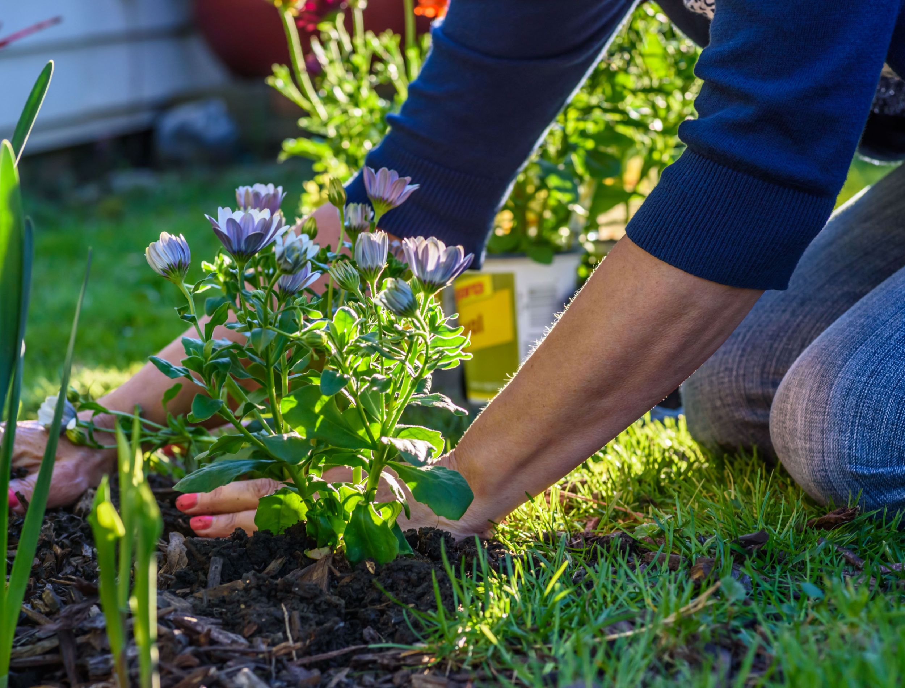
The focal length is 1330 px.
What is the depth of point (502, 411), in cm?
95.0
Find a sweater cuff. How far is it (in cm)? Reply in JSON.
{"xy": [727, 225], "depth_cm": 89.4}
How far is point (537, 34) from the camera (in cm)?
112.4
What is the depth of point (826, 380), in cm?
103.2
